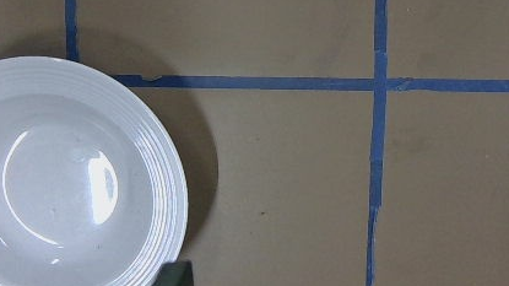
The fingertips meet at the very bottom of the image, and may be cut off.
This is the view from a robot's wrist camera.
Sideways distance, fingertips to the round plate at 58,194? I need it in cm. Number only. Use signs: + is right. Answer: -22.9
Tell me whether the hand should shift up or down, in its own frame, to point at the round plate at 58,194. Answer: down
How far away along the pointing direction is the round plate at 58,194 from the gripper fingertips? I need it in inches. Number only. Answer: 11.8
